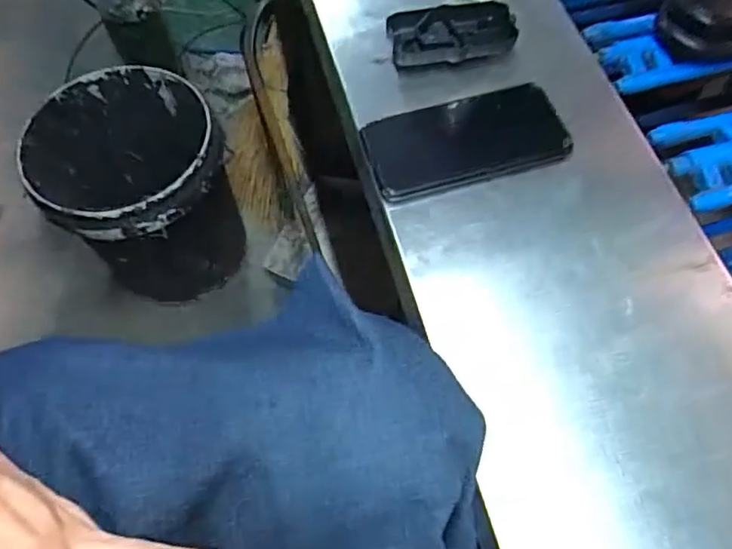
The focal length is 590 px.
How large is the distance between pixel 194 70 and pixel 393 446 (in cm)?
143.6

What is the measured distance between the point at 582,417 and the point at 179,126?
994 mm

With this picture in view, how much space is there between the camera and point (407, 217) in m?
0.46

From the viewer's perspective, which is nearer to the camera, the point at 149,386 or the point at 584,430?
the point at 149,386

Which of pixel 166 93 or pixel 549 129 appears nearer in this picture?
pixel 549 129

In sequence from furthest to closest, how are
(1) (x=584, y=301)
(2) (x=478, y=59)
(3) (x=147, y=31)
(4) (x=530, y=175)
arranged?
(3) (x=147, y=31) > (2) (x=478, y=59) > (4) (x=530, y=175) > (1) (x=584, y=301)

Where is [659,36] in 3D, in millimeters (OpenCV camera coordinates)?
(297, -241, 594)

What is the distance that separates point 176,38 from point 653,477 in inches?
59.41

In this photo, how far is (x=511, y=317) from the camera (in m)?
0.42

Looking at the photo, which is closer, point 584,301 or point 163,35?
point 584,301

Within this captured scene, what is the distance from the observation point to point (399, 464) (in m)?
0.31

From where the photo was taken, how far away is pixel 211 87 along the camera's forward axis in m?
1.49

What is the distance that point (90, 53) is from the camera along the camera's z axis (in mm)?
1603

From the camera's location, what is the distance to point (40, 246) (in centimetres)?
134.3

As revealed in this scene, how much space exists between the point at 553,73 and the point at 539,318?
24.8cm

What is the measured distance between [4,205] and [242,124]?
1.839 feet

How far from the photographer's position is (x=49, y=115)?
3.281 ft

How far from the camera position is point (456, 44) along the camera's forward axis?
1.676 feet

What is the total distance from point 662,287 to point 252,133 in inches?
41.67

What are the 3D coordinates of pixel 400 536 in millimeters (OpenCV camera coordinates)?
(19, 146, 327)

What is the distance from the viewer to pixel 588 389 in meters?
0.40

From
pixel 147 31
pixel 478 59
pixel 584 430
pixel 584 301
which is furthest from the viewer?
pixel 147 31

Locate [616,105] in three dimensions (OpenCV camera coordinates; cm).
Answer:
(22.3, -15.1, 52.3)
